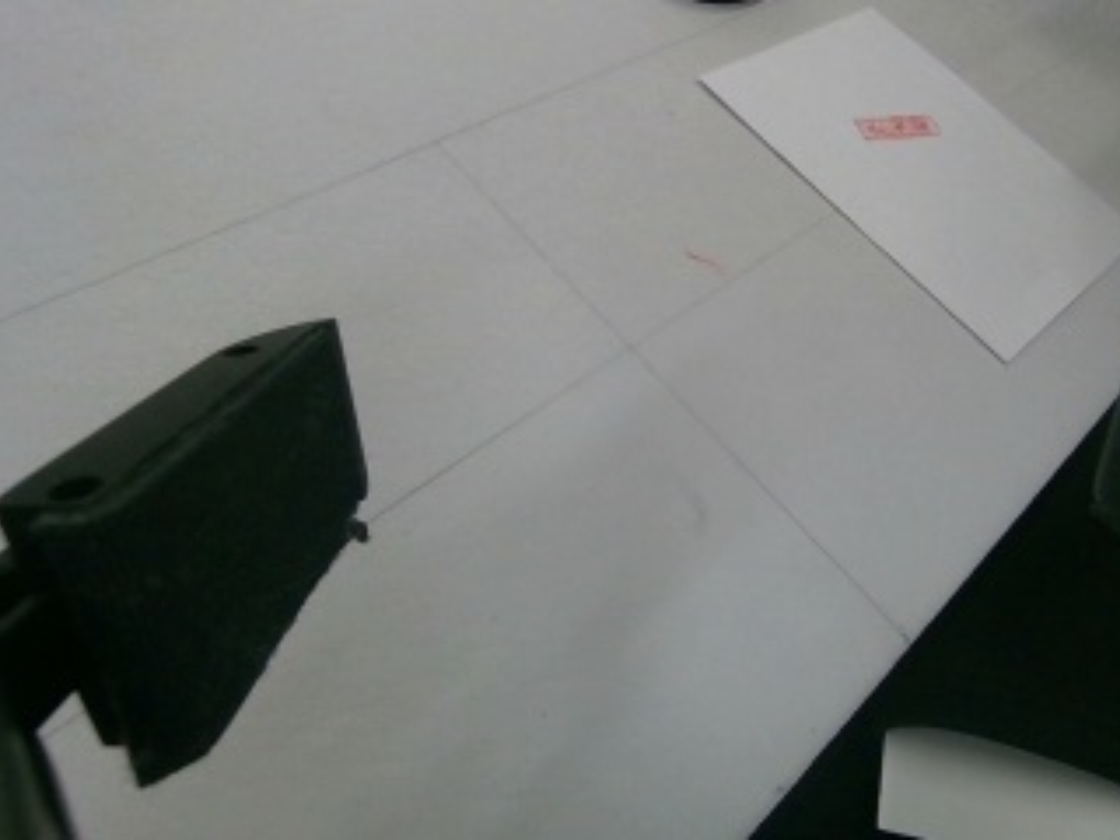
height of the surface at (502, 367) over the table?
0.0 in
